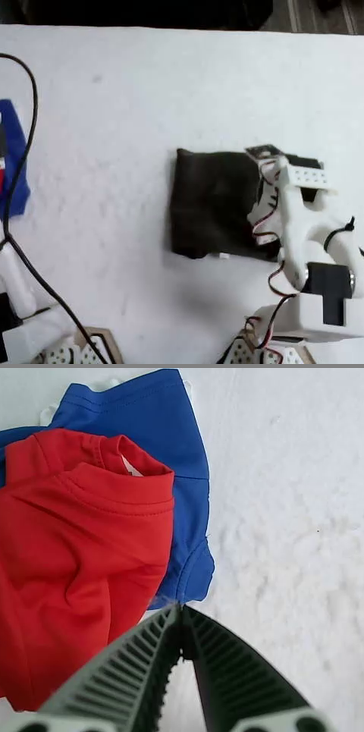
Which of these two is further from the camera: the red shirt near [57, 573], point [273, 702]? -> The red shirt near [57, 573] lies farther out.
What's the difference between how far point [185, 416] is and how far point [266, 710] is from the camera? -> Around 7.8 inches deeper.
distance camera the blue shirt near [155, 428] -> The camera is 10.9 inches from the blue shirt near [155, 428].
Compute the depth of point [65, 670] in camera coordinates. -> Somewhere near 9.4 inches.
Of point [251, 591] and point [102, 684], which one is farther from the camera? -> My answer is point [251, 591].
